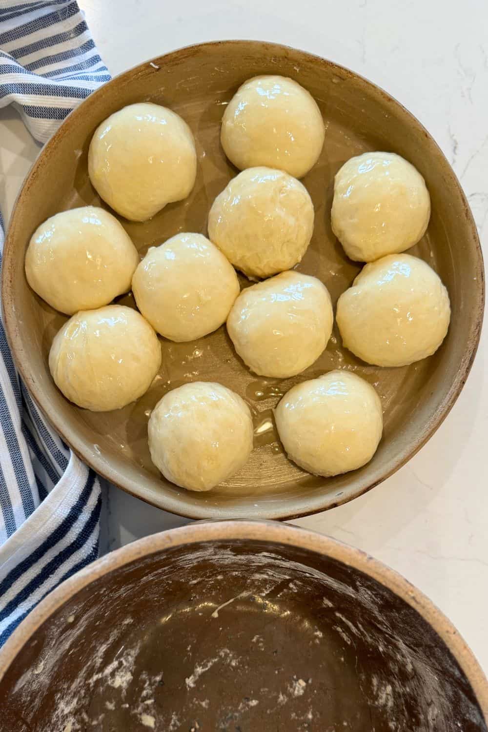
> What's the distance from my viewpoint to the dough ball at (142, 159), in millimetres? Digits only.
483
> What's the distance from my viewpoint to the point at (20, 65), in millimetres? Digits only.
506
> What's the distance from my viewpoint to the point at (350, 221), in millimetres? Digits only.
492
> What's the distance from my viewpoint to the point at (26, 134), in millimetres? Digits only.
531
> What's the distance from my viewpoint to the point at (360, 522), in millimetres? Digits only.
527
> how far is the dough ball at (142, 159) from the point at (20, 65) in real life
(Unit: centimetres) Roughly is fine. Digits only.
10
